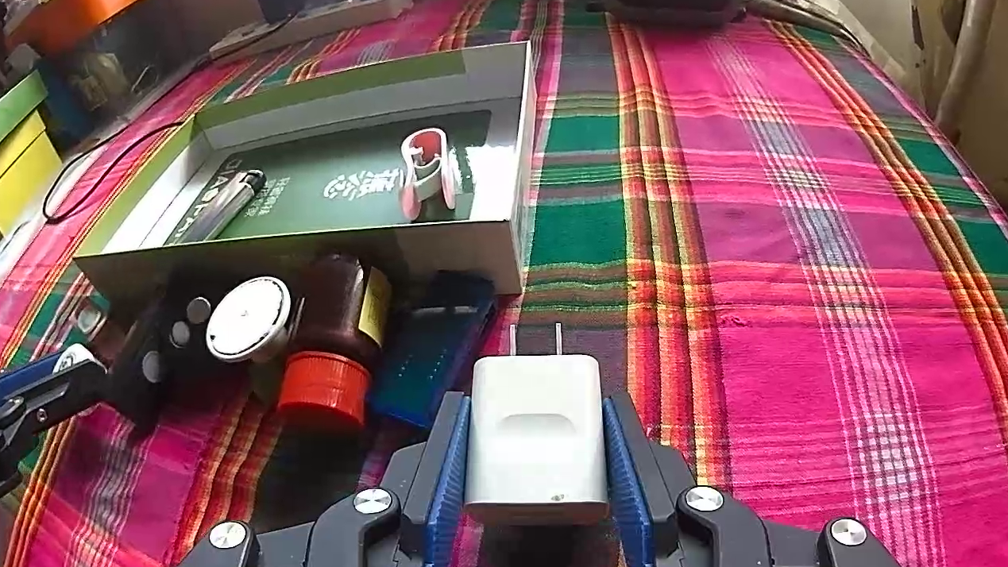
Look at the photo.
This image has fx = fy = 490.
**Question:** In which direction, leftward or rightward from the camera, would a sideways sweep of the white plug-in charger near [536, 442] bring it into contact with the red-capped brown bottle near [332, 339]?
**Answer:** leftward

**Question:** Which vertical rule-of-thirds line is the box near [295, 260] nearer to: right or left?
**Answer:** left

**Question:** If this photo were rotated 90 degrees clockwise, would the white plug-in charger near [536, 442] be above or below the red-capped brown bottle near [332, 339]?
**Answer:** below

